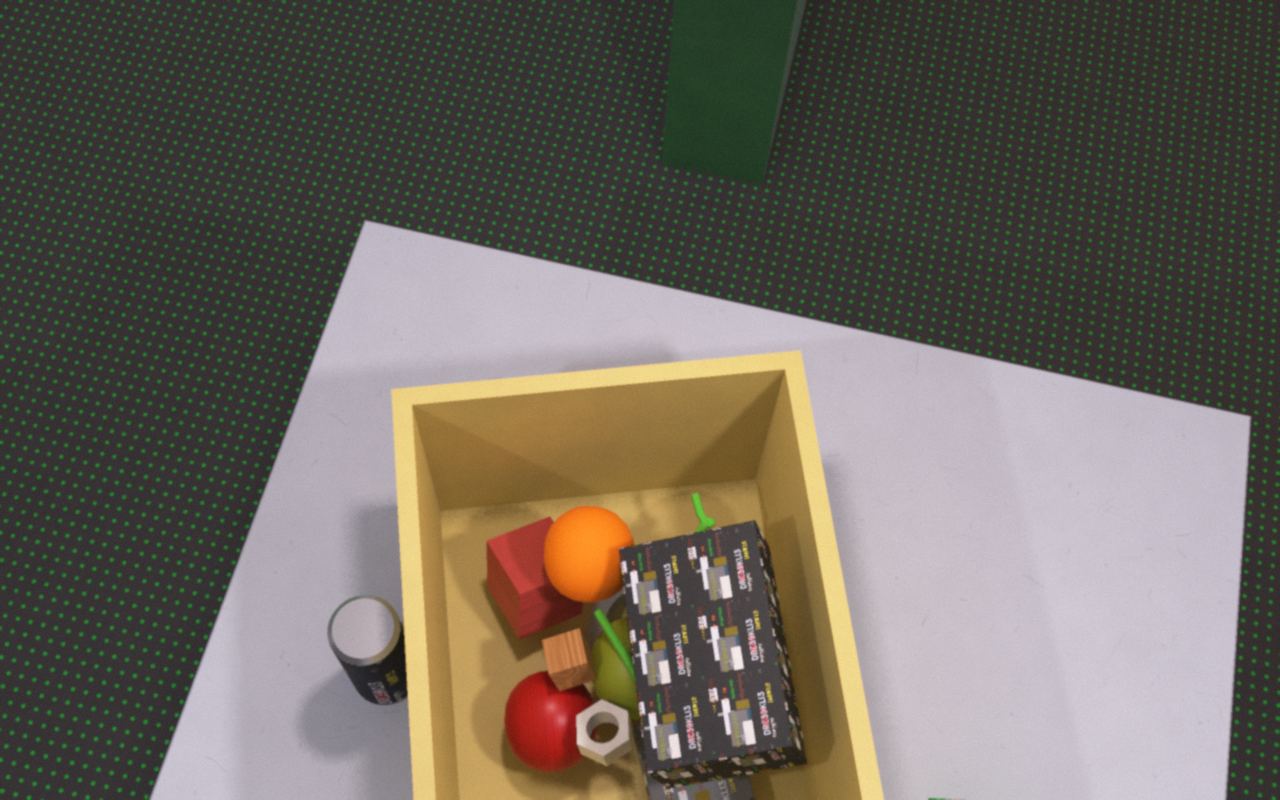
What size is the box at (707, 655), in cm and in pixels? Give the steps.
Physical span ≈ 17.2 cm
Edge pixels: (686, 534), (728, 777)
Span in pixels = sqrt((728 - 686)^2 + (777 - 534)^2) = 247 px
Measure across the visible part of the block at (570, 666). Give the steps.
Physical span ≈ 4.1 cm
Edge pixels: (560, 634), (577, 685)
Span in pixels = sqrt((577 - 560)^2 + (685 - 634)^2) = 54 px
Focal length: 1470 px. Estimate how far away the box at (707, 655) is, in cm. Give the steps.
Depth = focal length * physical span / span in pixels = 1470 * 17.2 / 247 = 102.4 cm
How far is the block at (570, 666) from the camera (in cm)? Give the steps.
Depth = focal length * physical span / span in pixels = 1470 * 4.1 / 54 = 111.6 cm
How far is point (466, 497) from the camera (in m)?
1.228
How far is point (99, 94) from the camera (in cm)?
225.9
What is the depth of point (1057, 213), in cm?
221.9
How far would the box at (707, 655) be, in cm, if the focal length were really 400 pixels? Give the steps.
Depth = focal length * physical span / span in pixels = 400 * 17.2 / 247 = 27.9 cm
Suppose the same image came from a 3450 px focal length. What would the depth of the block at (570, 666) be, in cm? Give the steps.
Depth = focal length * physical span / span in pixels = 3450 * 4.1 / 54 = 261.9 cm
